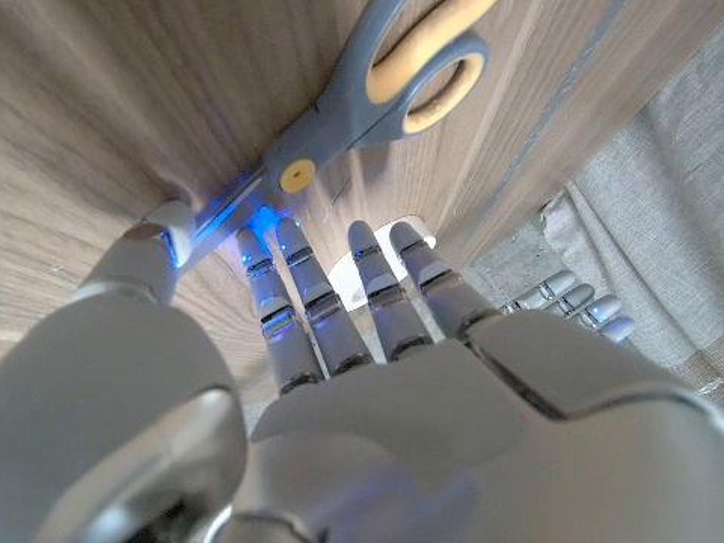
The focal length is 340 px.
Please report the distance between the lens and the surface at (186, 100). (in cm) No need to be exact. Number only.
10
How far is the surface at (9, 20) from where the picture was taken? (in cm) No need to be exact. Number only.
6
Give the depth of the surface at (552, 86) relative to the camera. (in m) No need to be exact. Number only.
0.27
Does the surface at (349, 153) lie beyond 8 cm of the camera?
yes
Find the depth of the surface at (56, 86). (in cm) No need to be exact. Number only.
7
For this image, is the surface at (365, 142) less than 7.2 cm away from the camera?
no
